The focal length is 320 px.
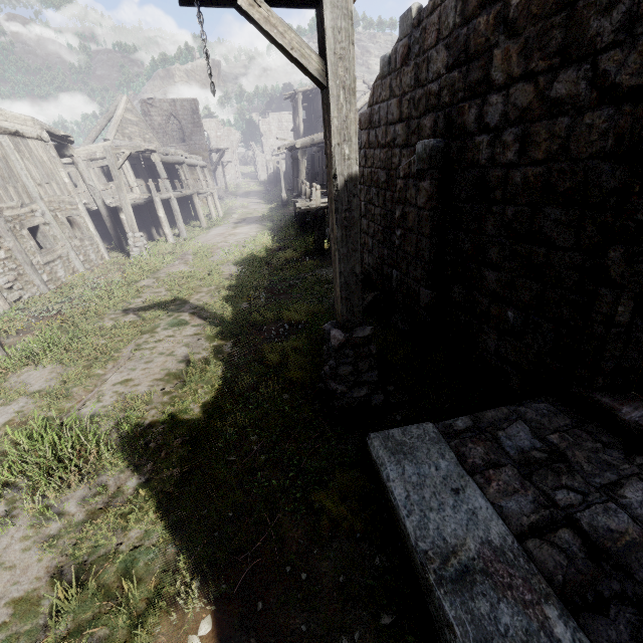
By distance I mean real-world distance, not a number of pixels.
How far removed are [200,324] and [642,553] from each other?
7292 mm

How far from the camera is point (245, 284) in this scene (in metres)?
9.88

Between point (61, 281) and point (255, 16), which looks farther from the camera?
point (61, 281)

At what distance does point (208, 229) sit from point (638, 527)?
80.0 feet

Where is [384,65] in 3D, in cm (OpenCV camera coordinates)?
(123, -502, 631)

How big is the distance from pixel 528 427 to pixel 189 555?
3.56m

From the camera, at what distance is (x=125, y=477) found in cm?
365

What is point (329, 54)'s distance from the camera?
3.00m

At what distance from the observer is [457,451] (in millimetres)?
3121

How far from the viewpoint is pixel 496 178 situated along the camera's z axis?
157 inches

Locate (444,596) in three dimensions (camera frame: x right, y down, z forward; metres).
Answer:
(0.78, 1.74, 2.04)

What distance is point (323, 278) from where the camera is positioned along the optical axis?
10.3 meters

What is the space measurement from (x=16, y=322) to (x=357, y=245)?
970 cm

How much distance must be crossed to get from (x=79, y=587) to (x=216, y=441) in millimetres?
1873

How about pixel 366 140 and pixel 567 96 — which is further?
pixel 366 140

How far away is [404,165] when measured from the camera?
5.61 meters

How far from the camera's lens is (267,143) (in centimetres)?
5981

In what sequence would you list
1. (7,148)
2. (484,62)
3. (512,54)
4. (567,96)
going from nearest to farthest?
1. (567,96)
2. (512,54)
3. (484,62)
4. (7,148)

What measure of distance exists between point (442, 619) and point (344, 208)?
3522 millimetres

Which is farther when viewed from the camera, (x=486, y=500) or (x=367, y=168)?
(x=367, y=168)

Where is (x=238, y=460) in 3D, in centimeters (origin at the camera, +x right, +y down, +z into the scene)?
(-100, 168, 388)

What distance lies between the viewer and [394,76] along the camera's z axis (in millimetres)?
6004

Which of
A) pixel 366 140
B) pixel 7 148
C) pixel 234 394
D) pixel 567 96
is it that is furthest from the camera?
pixel 7 148
